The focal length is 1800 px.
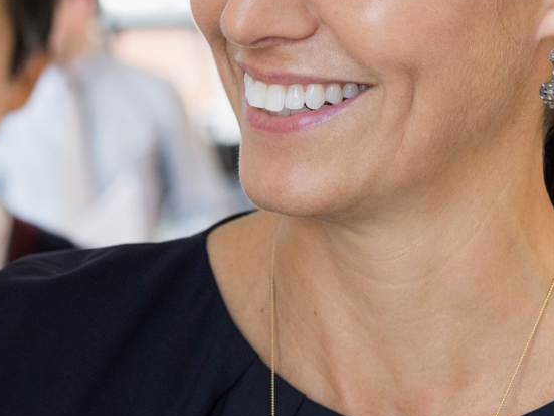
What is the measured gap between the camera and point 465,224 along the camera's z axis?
4.05 ft

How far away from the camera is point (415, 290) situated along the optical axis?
4.04ft

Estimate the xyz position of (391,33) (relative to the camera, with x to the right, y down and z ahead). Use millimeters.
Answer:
(70, -108, 1134)

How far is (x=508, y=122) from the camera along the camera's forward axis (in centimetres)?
125

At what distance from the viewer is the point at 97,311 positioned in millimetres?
1235

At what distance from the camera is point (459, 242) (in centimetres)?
123

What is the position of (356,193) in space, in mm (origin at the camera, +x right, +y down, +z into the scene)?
(49, -9, 1146)

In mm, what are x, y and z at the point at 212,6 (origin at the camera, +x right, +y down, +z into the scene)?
(-43, -132, 1188)

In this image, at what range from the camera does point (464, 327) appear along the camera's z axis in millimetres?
1235

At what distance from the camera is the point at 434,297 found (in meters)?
1.23

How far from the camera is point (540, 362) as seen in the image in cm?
123

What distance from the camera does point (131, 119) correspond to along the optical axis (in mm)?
4831
